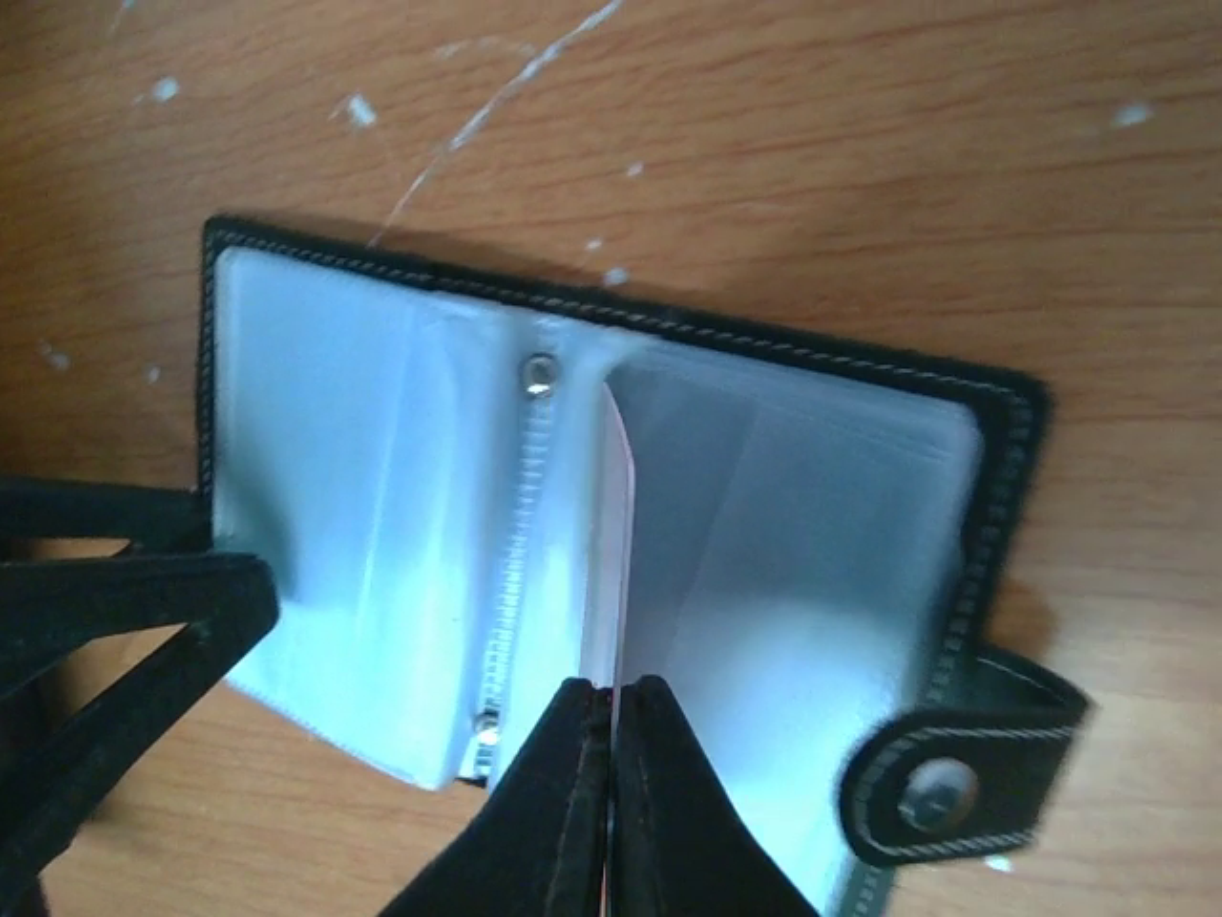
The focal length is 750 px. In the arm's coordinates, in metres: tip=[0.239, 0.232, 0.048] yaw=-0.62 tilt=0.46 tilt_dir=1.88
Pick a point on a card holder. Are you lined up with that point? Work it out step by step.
Card holder: pixel (506, 486)
Spot straight below the gripper: (694, 610)
Offset right in the picture ≈ -0.033 m
Offset up in the picture ≈ 0.019 m
Picture right, in the arm's axes = (cos(yaw), sin(yaw)) = (cos(-0.62), sin(-0.62)) = (0.814, -0.581)
Picture up, in the arm's axes = (-sin(yaw), cos(yaw)) = (0.581, 0.814)
Move = offset right × picture right + offset up × picture up = -0.033 × (0.814, -0.581) + 0.019 × (0.581, 0.814) = (-0.016, 0.035) m
Goal = tip + move = (0.239, 0.232) + (-0.016, 0.035) = (0.223, 0.267) m
Distance to move = √((-0.016)² + 0.035²) = 0.038 m
Lined up (within 0.02 m)? 0.038 ≥ 0.02, so no
